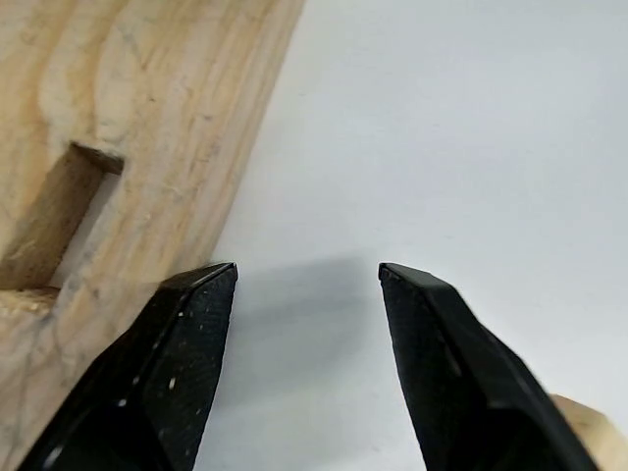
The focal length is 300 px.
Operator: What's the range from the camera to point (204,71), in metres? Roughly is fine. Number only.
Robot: 0.10
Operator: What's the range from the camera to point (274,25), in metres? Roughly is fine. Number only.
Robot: 0.11
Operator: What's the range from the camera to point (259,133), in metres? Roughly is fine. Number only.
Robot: 0.11
